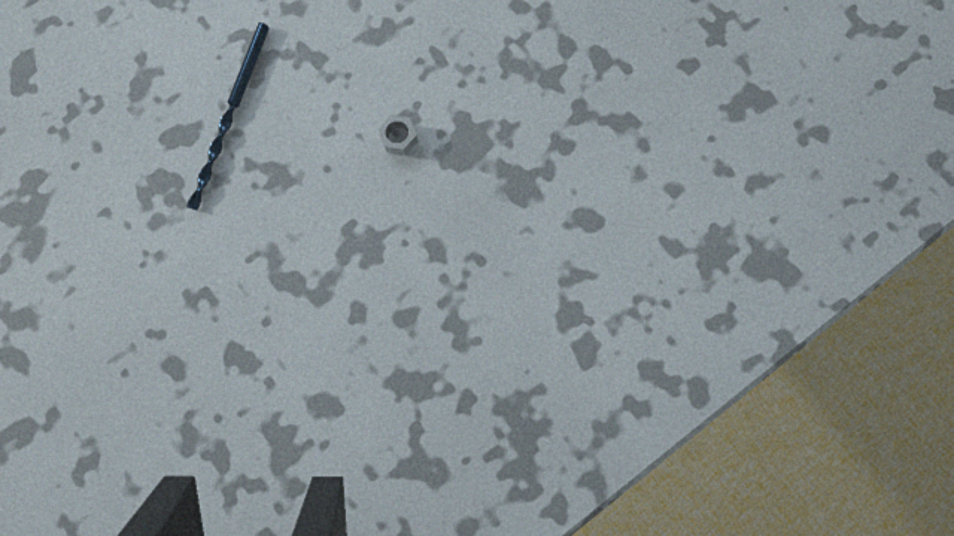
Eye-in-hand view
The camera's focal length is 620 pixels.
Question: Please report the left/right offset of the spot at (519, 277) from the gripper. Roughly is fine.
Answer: Right by 2 inches

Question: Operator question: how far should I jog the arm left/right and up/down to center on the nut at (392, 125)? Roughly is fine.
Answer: Right by 1 inch, then up by 2 inches

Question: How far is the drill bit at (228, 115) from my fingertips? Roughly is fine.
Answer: About 5 inches

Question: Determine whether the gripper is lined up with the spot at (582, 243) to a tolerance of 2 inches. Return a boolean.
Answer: False

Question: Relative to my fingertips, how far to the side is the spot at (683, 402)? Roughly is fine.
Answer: Right by 4 inches

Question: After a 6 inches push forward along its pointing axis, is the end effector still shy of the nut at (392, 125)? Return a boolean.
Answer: False

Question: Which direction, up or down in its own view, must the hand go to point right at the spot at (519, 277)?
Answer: Up

